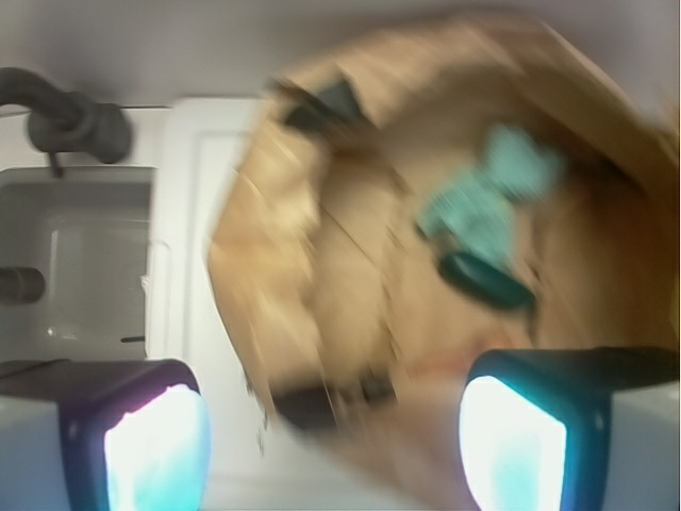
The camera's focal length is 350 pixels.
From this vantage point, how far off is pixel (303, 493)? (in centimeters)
around 23.6 centimeters
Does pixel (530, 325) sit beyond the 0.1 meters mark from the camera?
yes
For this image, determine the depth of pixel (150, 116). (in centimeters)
around 26.7 centimeters
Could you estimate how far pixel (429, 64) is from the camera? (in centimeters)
around 14.5 centimeters
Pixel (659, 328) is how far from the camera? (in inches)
around 8.1 inches
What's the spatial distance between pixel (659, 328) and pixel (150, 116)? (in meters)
around 0.392 meters
